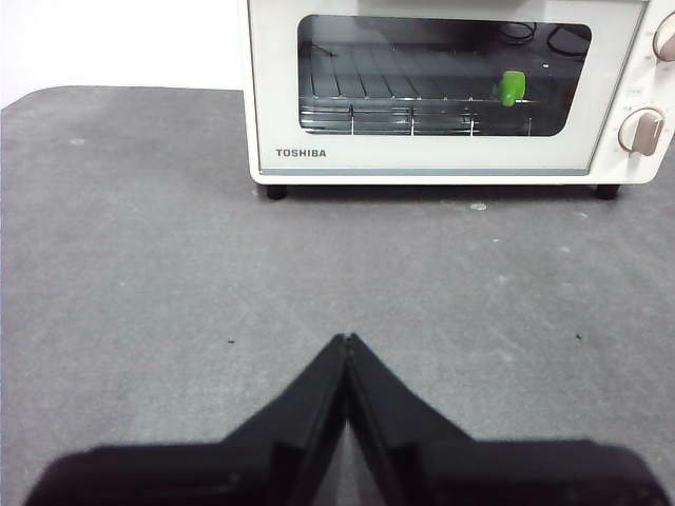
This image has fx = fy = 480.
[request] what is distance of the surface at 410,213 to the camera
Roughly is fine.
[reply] 0.43 meters
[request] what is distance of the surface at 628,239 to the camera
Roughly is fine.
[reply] 0.41 meters
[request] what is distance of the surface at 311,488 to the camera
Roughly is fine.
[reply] 0.08 meters
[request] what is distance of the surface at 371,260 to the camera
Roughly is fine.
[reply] 0.37 meters
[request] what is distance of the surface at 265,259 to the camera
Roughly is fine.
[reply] 0.36 meters
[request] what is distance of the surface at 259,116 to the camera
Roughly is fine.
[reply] 0.37 meters
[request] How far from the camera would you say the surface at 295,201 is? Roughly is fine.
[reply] 0.44 meters
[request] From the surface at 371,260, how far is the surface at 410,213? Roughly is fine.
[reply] 0.08 meters
